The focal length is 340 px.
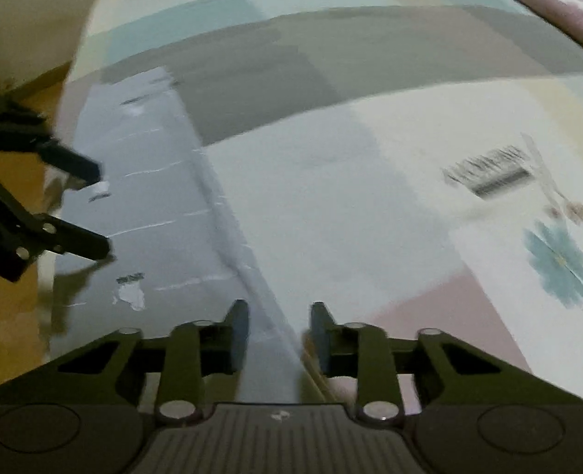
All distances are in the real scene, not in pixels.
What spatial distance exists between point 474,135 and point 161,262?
0.900 feet

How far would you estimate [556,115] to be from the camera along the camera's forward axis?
0.30 m

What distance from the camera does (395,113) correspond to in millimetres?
278

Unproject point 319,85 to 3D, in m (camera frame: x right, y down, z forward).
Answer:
(0.027, -0.142, 0.299)

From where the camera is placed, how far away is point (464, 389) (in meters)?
0.06

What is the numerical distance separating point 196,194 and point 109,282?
8.3 cm

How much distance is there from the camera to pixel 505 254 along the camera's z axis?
0.20 m

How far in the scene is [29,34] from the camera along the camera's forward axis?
0.97 metres

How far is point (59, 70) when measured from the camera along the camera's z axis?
118.5 centimetres

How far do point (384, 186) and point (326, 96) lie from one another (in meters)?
0.11

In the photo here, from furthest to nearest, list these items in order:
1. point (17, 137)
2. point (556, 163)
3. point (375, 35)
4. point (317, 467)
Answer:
point (375, 35)
point (556, 163)
point (17, 137)
point (317, 467)

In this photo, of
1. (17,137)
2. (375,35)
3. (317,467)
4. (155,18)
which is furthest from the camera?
(155,18)

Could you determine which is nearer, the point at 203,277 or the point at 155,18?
the point at 203,277

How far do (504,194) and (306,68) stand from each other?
0.22 metres

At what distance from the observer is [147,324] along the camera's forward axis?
6.88 inches

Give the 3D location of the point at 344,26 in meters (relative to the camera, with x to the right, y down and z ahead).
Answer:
(0.071, -0.270, 0.379)

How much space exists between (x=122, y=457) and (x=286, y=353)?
13.3 cm

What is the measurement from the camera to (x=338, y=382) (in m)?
0.16

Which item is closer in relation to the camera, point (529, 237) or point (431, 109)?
point (529, 237)

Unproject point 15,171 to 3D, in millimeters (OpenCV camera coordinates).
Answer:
(-1121, -262, 1046)

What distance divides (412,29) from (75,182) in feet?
1.45

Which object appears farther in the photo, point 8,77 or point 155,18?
point 8,77

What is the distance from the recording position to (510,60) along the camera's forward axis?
359 mm
